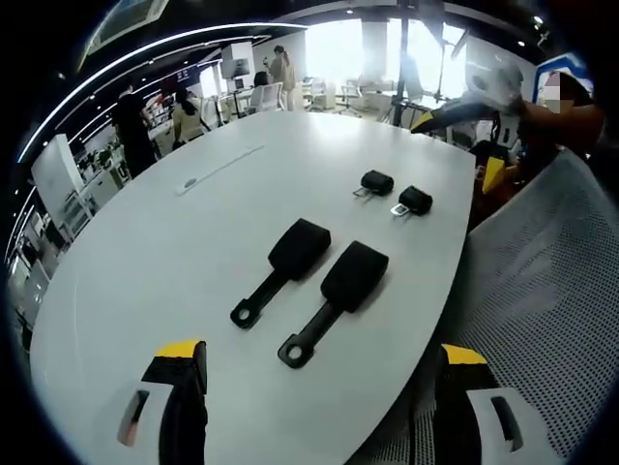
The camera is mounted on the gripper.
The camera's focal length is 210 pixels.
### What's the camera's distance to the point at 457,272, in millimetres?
238 millimetres.

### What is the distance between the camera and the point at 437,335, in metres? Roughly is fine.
0.19 metres.

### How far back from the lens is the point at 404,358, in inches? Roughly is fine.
7 inches.

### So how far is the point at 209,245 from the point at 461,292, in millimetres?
345 millimetres.

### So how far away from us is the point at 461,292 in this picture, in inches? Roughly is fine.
8 inches.

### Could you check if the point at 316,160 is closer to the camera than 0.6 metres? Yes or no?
Yes.

